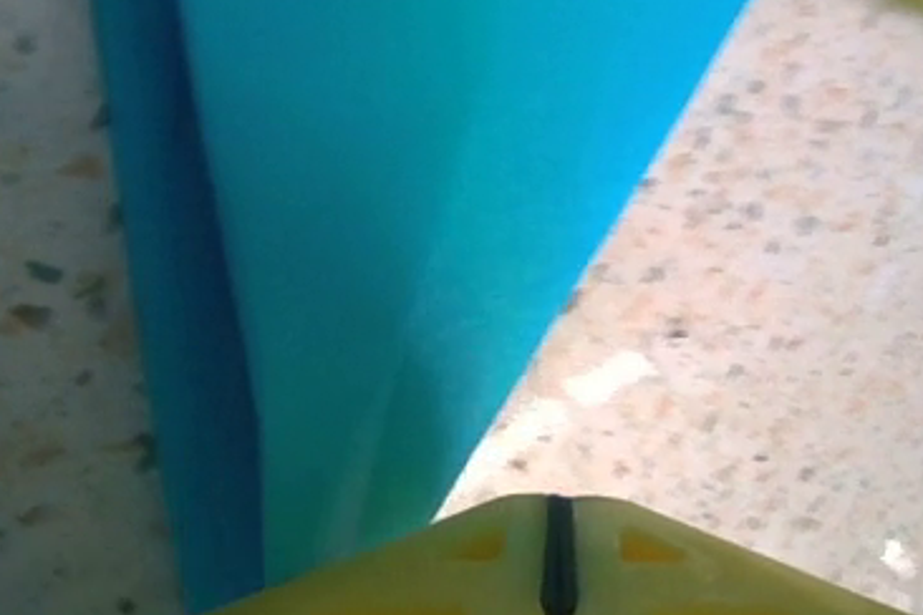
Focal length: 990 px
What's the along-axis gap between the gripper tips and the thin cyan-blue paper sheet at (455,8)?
12 mm
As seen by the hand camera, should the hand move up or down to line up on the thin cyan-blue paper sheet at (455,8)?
up
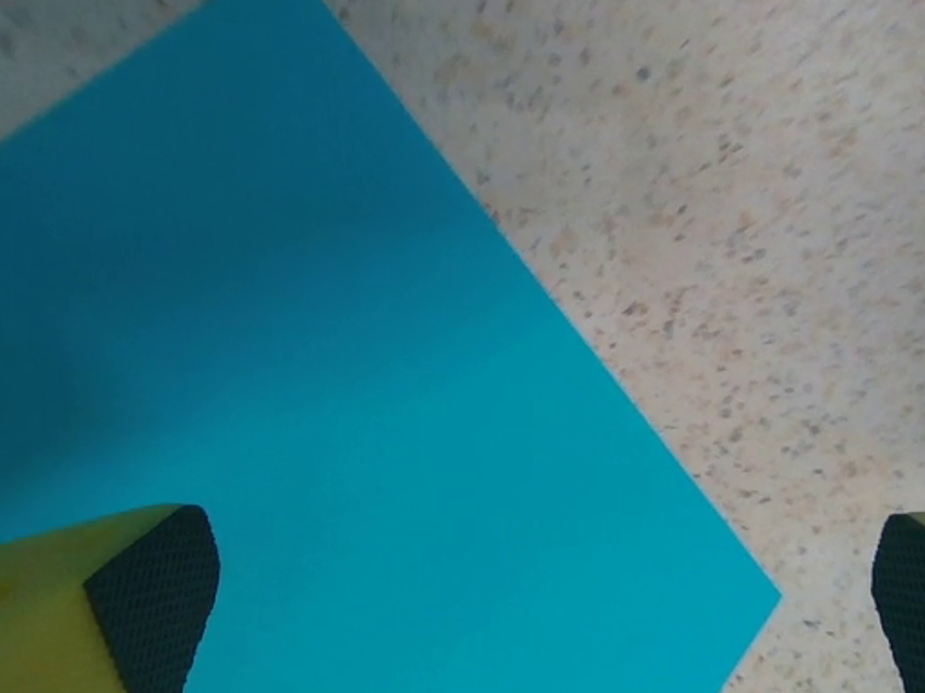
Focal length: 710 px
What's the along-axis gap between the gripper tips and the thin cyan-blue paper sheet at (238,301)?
35 mm
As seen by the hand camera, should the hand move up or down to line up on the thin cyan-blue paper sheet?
up
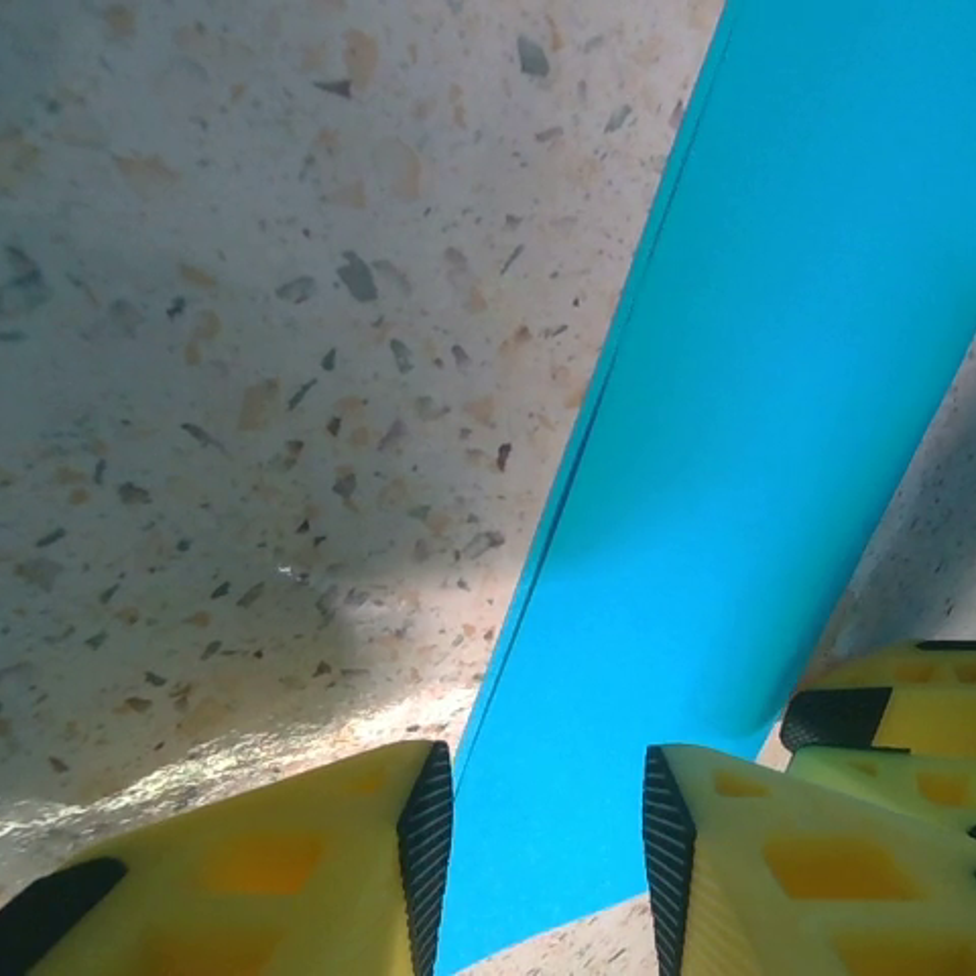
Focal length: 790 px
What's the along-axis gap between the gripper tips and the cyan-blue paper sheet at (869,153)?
54 mm
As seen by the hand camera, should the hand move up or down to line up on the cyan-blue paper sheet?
up
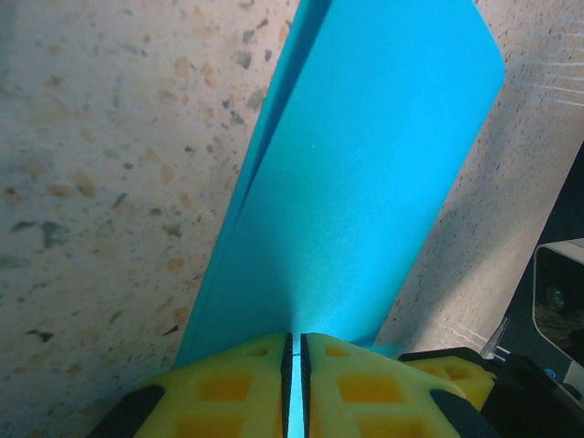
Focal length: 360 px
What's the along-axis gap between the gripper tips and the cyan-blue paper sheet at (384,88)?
23 mm
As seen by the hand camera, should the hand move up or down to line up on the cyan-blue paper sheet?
up
